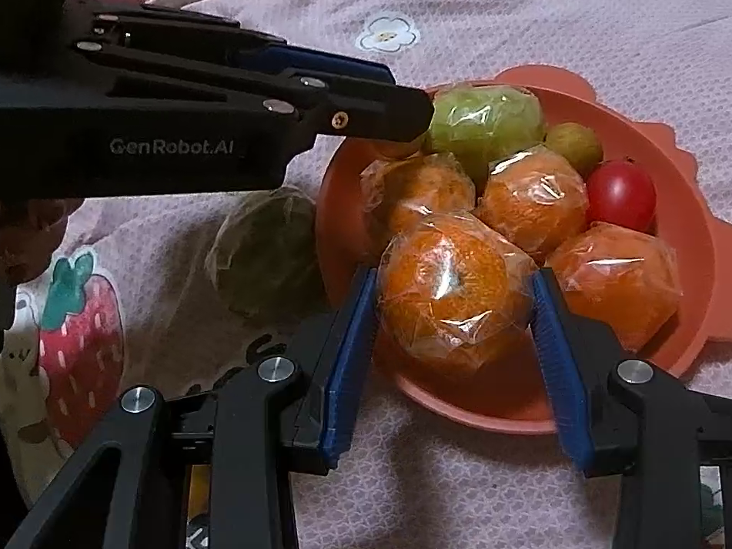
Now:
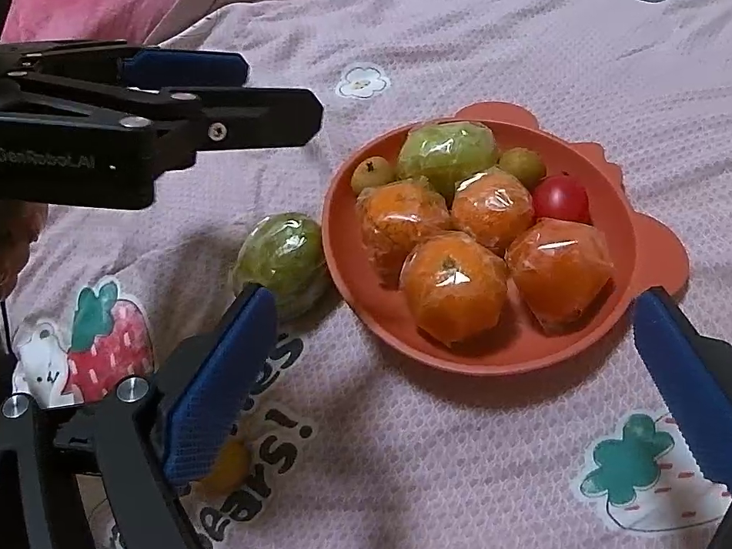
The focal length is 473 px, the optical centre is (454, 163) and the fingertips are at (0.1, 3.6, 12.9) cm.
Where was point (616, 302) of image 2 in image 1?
[688, 340]
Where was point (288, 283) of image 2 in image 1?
[270, 273]
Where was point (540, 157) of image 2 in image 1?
[597, 136]
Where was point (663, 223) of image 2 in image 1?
out of view
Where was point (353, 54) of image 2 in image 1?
[379, 2]
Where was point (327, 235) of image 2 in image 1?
[322, 212]
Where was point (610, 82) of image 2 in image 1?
[680, 53]
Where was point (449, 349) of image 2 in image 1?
[465, 381]
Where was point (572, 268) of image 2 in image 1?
[632, 294]
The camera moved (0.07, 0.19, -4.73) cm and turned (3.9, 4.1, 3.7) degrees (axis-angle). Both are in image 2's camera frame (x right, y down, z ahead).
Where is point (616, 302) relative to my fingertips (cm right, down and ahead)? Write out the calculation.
Match in image 1: (688, 340)
Lens distortion: too large to triangulate
Depth by eye ~ 16.4 cm
Right of the camera ~ 6.1 cm
Down from the camera ~ 5.2 cm
From the fingertips = (right, down, depth) - fingertips = (6.1, 5.2, 16.4) - (0.1, 3.6, 12.9) = (6.0, 1.6, 3.5) cm
If I closed now, would that point be between the fingertips? no
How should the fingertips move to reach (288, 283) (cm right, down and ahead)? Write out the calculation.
Match in image 1: (270, 273)
Lens distortion: large, but it has little effect on this depth
With the camera's turn undone = (270, 273) rotated by (-3.9, -4.1, -3.7) degrees = (235, 325)
Shift in x = 235 - 288 = -53 px
Pixels from centre = 235 - 454 = -219 px
Depth = (focal length * move right - pixels from centre * move ahead) / shift = (473 * 0.07 - (-219) * (-4.73)) / (-53) = (33.11 - 1035.87) / (-53) = -1002.76 / (-53) = 18.9 cm
Right of the camera ~ -7.1 cm
Down from the camera ~ 5.1 cm
From the fingertips = (right, down, depth) - fingertips = (-7.1, 5.1, 18.9) - (0.1, 3.6, 12.9) = (-7.2, 1.5, 6.0) cm
If I closed now, would that point be between the fingertips? no
